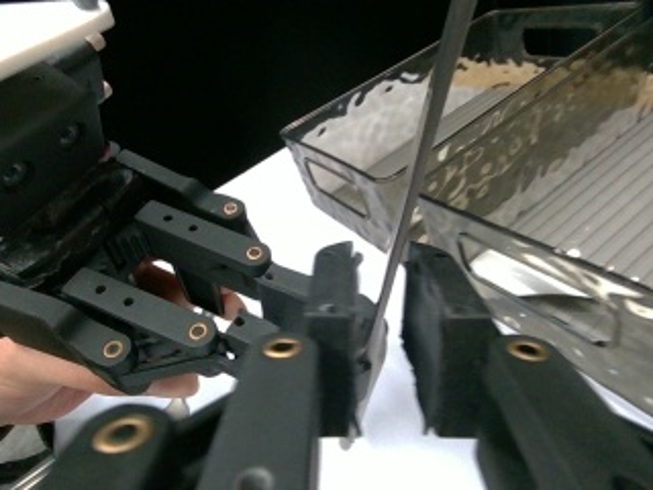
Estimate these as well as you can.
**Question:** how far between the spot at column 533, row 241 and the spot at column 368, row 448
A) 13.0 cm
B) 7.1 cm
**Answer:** A

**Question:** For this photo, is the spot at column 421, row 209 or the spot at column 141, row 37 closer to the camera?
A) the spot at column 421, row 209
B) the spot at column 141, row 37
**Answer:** A

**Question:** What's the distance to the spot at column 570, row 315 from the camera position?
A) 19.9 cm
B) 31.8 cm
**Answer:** A

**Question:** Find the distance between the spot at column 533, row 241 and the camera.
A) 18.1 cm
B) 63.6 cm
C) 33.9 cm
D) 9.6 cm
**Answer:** A

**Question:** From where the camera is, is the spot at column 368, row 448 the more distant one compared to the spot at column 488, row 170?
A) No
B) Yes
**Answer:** A

